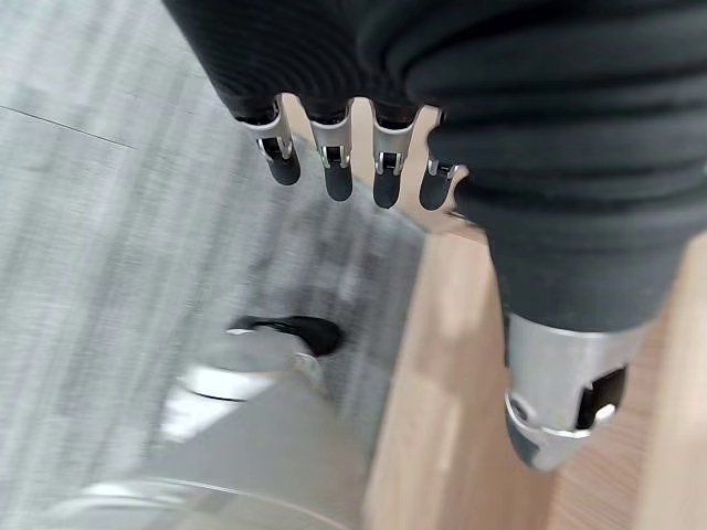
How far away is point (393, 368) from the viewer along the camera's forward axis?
64.0 centimetres

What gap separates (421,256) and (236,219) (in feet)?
1.11

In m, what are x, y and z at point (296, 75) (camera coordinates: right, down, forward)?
(-0.014, -0.046, 0.077)

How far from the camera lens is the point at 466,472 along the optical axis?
586 mm

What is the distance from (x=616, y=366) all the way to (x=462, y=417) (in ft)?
1.91

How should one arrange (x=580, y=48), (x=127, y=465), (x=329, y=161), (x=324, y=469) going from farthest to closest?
(x=127, y=465) > (x=329, y=161) > (x=324, y=469) > (x=580, y=48)

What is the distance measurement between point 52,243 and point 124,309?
13.6 centimetres

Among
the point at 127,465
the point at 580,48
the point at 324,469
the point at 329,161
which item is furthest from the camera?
the point at 127,465

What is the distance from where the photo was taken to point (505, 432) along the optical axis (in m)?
0.61

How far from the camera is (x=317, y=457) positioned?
0.15 metres

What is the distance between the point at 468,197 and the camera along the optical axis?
65 millimetres

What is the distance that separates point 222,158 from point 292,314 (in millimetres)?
282

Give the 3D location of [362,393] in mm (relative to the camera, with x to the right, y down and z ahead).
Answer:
(3, 198, 624)

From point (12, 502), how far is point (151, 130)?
57.2 centimetres

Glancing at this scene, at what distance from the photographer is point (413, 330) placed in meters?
0.61

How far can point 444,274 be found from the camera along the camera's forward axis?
0.60m

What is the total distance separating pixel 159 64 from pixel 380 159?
0.58 metres

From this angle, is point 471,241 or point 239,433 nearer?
point 239,433

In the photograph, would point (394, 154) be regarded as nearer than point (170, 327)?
Yes

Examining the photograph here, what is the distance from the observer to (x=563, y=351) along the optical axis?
66 millimetres

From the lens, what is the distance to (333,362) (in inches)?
24.05

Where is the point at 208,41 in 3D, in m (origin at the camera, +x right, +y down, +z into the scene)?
(-0.031, -0.049, 0.071)

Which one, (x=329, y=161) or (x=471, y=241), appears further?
(x=471, y=241)
